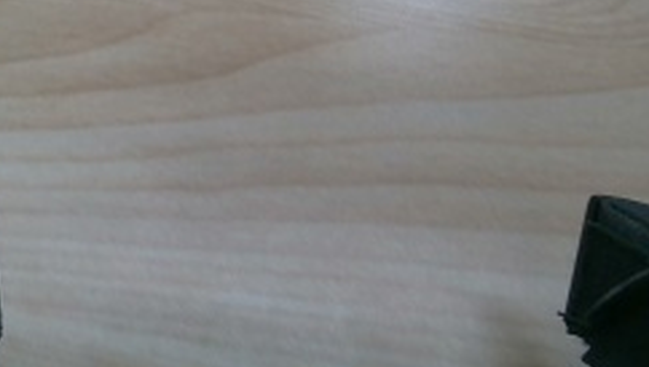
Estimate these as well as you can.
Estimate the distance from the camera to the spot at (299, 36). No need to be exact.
~15 centimetres
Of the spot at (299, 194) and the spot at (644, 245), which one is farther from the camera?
the spot at (299, 194)
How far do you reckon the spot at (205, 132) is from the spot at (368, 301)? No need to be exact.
~5 centimetres
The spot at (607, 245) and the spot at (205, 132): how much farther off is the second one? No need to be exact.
~5 centimetres
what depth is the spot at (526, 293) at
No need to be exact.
~12 centimetres
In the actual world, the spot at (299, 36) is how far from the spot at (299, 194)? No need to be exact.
~5 centimetres
